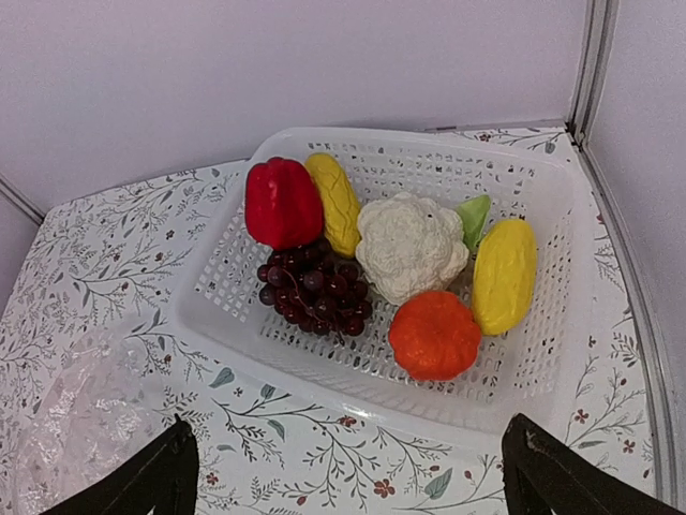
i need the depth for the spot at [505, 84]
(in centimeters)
44.1 centimeters or so.

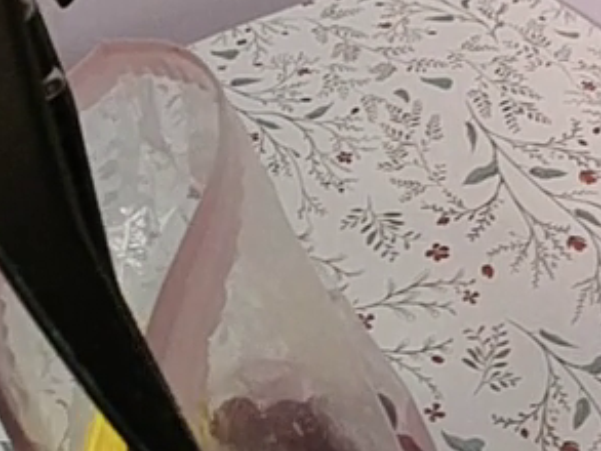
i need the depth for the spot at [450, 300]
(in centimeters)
47.1 centimeters or so.

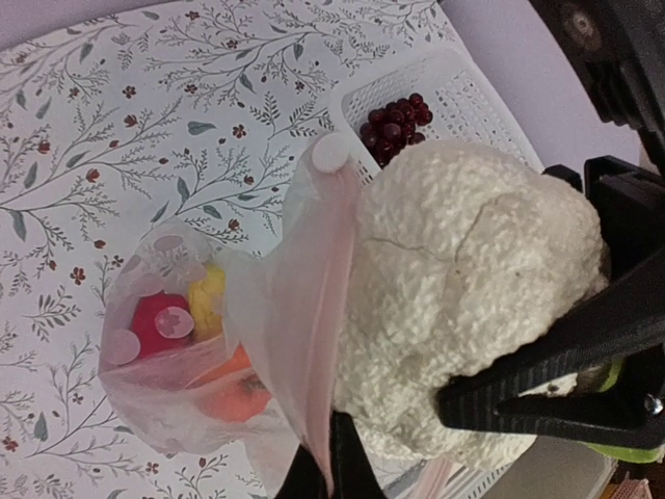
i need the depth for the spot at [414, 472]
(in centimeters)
39.5 centimeters or so.

